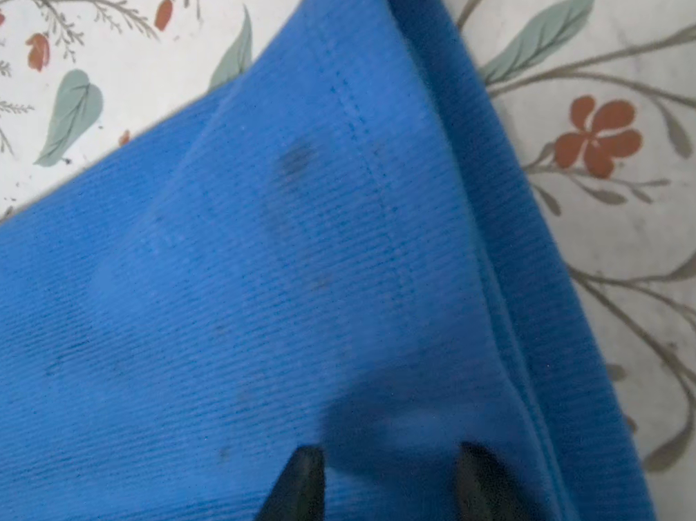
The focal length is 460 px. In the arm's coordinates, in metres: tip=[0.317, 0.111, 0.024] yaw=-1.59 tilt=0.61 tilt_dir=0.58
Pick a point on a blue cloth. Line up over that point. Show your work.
Blue cloth: at (25, 432)
Where the gripper would land: (394, 463)
Offset right in the picture: about -0.117 m
Offset up in the picture: about -0.010 m (measured parallel to the ground, though from here the point appears above the landing spot)
Picture right, in the arm's axes = (cos(yaw), sin(yaw)) = (cos(-1.59), sin(-1.59)) = (-0.019, -1.000)
Picture up, in the arm's axes = (-sin(yaw), cos(yaw)) = (1.000, -0.019)
Move = offset right * picture right + offset up * picture up = -0.117 * (-0.019, -1.000) + (-0.010) * (1.000, -0.019) = (-0.008, 0.117) m
Target = tip + move = (0.317, 0.111) + (-0.008, 0.117) = (0.309, 0.228) m
Length of the move = sqrt((-0.008)^2 + 0.117^2) = 0.117 m
Already lined up (within 0.02 m)? 0.117 >= 0.02, so no
